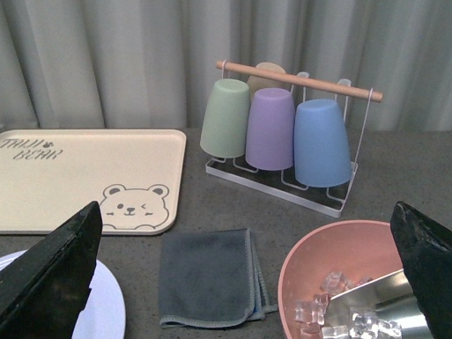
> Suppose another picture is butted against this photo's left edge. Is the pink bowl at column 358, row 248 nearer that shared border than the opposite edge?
no
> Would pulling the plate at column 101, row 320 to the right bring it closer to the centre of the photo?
yes
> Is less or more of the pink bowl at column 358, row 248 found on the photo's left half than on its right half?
less
